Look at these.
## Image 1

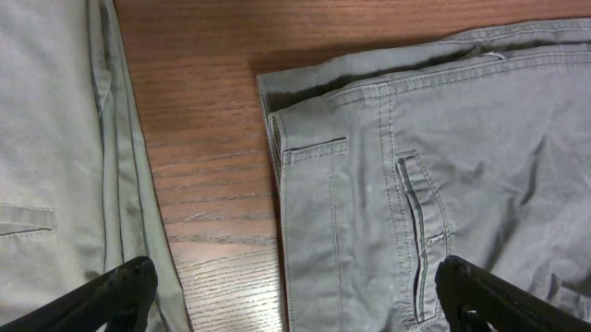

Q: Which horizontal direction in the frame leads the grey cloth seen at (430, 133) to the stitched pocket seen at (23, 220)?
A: left
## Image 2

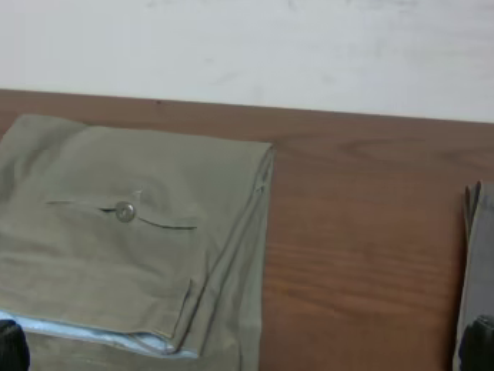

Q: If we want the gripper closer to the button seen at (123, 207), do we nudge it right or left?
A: left
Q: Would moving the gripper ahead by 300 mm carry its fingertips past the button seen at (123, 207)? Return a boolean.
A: true
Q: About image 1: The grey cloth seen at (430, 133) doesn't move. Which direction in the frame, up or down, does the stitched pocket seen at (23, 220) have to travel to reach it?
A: up
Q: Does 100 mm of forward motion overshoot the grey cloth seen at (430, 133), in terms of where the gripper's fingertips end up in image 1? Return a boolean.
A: false
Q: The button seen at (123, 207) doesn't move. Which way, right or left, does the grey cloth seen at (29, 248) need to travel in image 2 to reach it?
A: right
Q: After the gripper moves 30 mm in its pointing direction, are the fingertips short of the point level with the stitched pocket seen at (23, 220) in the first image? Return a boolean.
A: true
